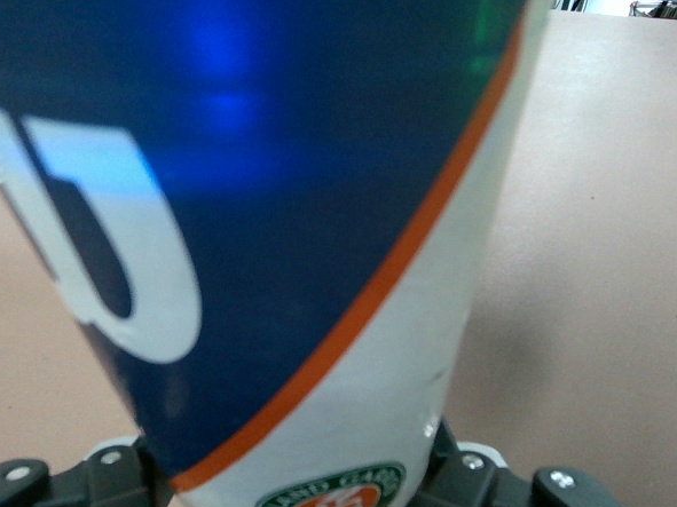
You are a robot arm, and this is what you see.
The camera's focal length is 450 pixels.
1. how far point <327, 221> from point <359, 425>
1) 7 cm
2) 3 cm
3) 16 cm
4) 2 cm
2
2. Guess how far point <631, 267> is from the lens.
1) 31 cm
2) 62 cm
1
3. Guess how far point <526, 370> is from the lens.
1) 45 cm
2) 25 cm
2
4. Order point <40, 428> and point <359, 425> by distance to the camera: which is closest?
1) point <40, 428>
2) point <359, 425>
2
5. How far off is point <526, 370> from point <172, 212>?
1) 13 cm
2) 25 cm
2
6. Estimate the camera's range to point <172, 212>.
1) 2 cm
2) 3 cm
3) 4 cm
3
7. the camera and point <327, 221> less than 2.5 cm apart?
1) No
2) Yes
1
